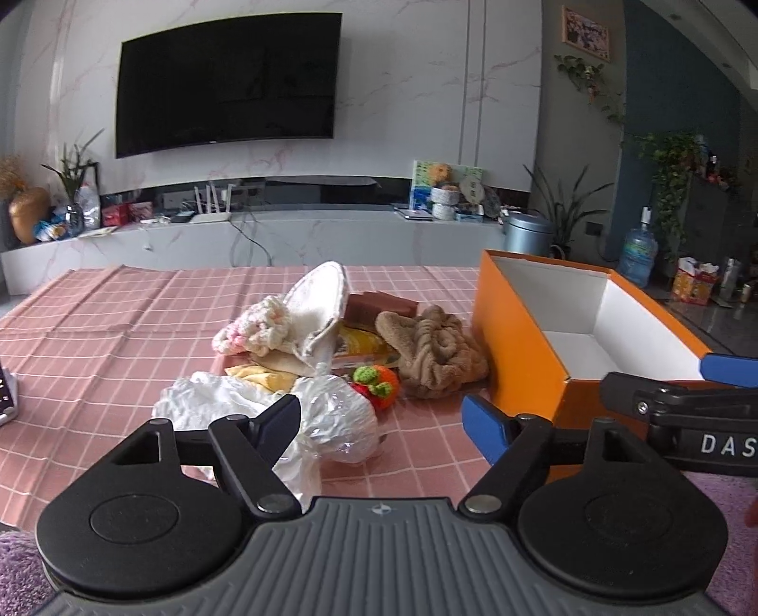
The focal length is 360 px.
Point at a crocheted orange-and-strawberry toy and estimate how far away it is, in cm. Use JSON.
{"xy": [377, 384], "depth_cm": 31.9}
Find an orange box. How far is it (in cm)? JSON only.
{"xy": [554, 326], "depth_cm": 49.8}
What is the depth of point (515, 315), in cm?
30.6
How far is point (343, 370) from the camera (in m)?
0.353
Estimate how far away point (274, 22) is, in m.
1.223
